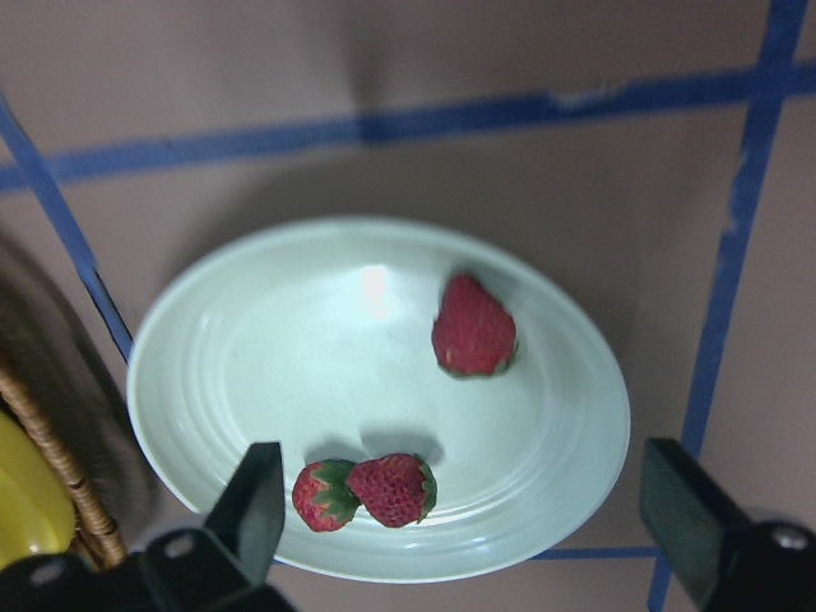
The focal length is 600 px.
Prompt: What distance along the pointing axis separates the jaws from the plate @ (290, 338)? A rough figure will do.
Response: 7 cm

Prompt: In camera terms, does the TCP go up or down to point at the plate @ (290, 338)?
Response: up

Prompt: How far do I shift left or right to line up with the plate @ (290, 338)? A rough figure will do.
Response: left 6 cm

